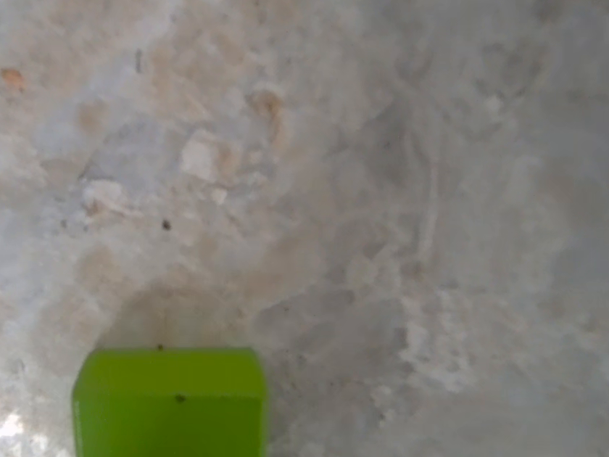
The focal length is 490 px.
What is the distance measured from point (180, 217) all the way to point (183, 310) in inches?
0.60

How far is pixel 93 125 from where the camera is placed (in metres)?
0.072

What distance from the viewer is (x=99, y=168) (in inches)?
2.88

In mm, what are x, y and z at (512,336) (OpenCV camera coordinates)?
(34, 18, 95)

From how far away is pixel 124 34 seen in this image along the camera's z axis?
7.1 cm

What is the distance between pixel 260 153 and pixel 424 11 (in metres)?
0.029

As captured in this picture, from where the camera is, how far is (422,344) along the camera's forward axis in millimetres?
91

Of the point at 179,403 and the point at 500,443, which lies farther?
the point at 500,443

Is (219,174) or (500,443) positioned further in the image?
(500,443)

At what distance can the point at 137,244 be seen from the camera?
3.02 inches

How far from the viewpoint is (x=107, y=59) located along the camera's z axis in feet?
0.231

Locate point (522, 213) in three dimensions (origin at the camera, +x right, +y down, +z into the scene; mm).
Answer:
(33, -1, 90)

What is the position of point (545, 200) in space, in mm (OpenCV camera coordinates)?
(36, -3, 91)

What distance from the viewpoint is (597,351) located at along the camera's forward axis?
9.9 cm

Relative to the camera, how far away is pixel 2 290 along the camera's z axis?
7.3cm

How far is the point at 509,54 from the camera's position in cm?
8.4

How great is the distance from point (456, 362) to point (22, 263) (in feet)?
0.252

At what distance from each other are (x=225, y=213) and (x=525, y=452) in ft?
0.230

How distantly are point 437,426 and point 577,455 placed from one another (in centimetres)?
2.7

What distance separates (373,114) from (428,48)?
1.1cm
